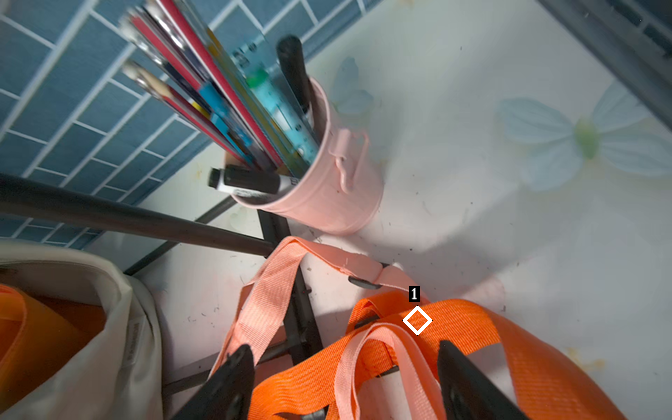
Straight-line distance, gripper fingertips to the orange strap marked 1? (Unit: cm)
8.9 centimetres

